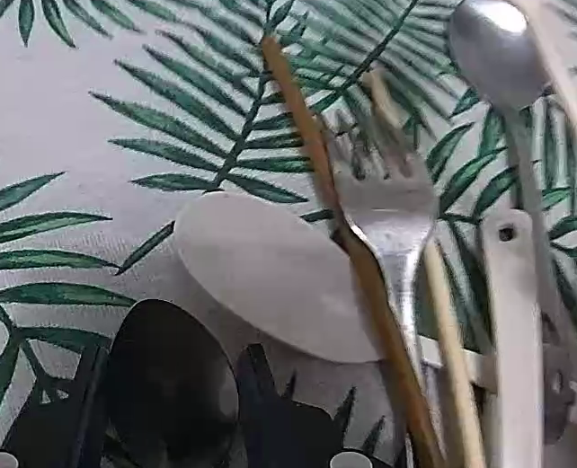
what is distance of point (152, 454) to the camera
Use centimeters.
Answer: 11.6 centimeters or so.
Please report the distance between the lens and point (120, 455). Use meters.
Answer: I'd estimate 0.119 meters.
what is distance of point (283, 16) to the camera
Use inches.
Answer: I'd say 7.6 inches.
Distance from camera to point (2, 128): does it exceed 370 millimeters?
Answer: nope
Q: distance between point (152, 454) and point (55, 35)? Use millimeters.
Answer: Roughly 142 millimeters.
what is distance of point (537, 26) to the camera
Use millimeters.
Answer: Close to 103 millimeters.
